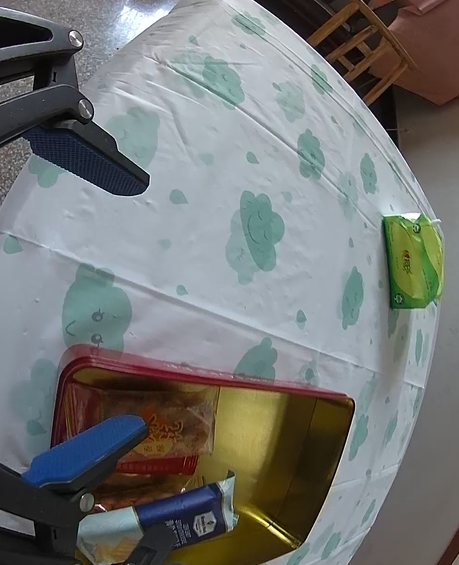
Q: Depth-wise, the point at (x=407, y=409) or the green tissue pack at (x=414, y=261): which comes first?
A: the green tissue pack at (x=414, y=261)
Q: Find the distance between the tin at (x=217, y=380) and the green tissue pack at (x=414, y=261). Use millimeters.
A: roughly 322 mm
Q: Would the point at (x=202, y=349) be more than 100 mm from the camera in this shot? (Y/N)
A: Y
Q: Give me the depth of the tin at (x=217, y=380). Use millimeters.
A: roughly 147 mm
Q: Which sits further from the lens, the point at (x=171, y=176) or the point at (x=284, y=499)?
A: the point at (x=284, y=499)
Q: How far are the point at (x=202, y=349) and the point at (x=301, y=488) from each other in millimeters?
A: roughly 187 mm
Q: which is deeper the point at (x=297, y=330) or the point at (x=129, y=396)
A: the point at (x=297, y=330)
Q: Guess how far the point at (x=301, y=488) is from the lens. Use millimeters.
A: roughly 228 mm
